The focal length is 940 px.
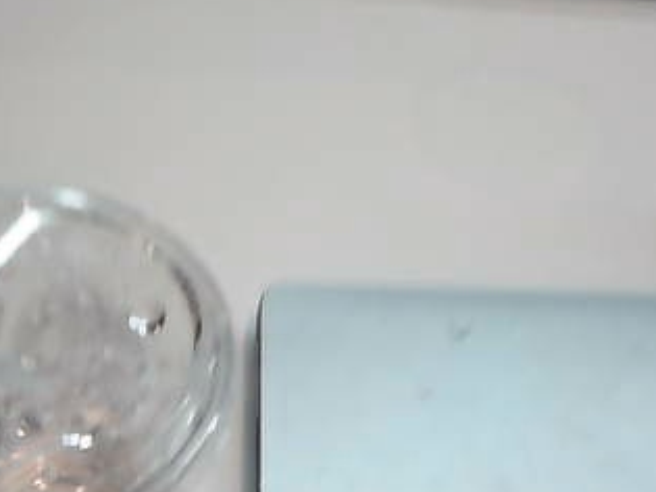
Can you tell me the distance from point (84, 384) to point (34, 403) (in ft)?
0.035

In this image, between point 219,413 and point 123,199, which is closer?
point 219,413

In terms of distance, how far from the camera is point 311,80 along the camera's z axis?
44.6cm

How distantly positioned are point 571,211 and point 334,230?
0.344 ft

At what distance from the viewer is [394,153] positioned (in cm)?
41.9

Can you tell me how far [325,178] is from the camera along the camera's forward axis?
40.4cm

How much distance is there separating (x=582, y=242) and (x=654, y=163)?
0.221ft

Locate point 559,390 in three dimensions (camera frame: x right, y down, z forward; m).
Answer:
(0.078, 0.049, 0.321)

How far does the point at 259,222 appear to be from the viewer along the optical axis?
0.383 m

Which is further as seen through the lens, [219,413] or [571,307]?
[571,307]

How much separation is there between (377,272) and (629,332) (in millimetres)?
96

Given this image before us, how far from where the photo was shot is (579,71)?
47.3 cm

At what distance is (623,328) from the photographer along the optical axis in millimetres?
342

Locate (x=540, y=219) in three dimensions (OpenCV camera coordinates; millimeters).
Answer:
(90, -11, 402)

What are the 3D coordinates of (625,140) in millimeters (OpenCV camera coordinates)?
(138, -49, 443)

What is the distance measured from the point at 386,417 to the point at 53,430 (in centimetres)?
13.7

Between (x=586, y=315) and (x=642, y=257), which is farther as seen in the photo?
(x=642, y=257)

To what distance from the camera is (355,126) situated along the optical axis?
428mm

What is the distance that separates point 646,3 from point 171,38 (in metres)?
0.259

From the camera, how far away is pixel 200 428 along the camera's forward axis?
0.203m

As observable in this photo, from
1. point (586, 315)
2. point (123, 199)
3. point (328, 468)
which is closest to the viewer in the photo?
point (328, 468)

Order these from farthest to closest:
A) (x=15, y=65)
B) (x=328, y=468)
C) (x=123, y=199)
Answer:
(x=15, y=65), (x=123, y=199), (x=328, y=468)

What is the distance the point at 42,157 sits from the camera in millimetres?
392
